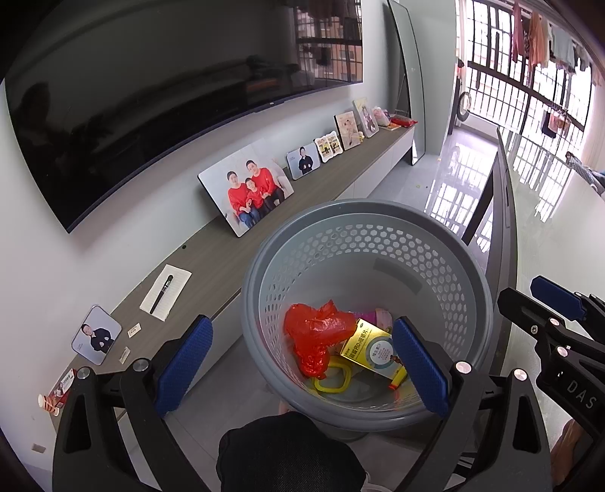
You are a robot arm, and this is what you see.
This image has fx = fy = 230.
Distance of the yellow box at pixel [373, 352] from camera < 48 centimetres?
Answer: yes
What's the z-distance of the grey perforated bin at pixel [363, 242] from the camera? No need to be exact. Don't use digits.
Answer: thirty-three centimetres
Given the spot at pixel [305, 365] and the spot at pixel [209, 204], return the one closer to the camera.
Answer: the spot at pixel [305, 365]
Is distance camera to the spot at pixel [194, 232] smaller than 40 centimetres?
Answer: no
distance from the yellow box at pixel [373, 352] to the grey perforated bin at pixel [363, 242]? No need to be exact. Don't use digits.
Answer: seventeen centimetres
